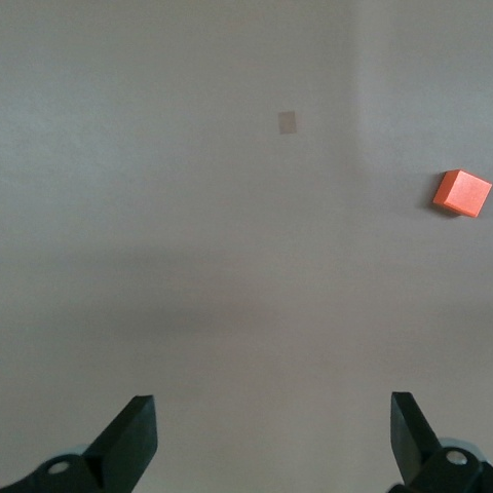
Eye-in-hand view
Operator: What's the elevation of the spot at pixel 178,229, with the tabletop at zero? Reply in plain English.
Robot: Measured up from the tabletop, the spot at pixel 178,229 is at 0.0 cm.
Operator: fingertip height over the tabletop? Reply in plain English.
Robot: The fingertips are 41.7 cm off the tabletop.
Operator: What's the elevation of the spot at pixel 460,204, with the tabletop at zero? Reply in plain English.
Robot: The spot at pixel 460,204 is 4.4 cm above the tabletop.
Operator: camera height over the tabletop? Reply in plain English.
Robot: The lens's height over the tabletop is 57.0 cm.
